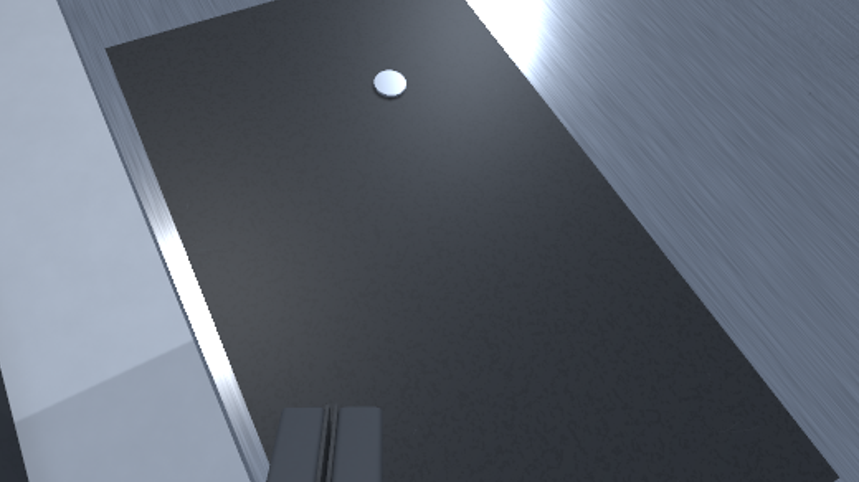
Operator: Could you work out how far sideways the hand needs to shift to line up with the point at (496,263)? Measure in cm. A rough figure will do.
Robot: Right by 7 centimetres.
Operator: How far away does the coin at (390,83) sit from the point where this was shot? Measure in cm. A rough figure will do.
Robot: 33 centimetres.
Operator: how much do i slide the jaws over and up or down so they're lined up on the point at (450,56)
Measure in cm. A rough figure will do.
Robot: Right by 5 centimetres, up by 2 centimetres.
Operator: Are my finger tips less than 50 centimetres off from the point at (146,114)?
Robot: Yes.
Operator: Is the coin at (390,83) sitting left or right of the fingertips?
Robot: Right.
